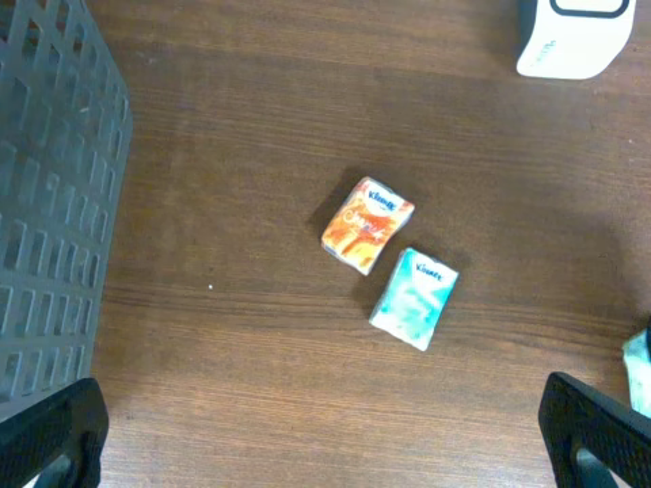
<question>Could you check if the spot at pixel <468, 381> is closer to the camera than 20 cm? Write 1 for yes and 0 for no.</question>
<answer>0</answer>
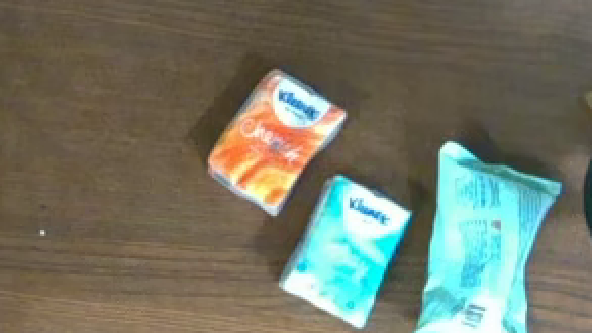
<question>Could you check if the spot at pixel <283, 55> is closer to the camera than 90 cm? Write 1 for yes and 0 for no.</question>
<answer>1</answer>
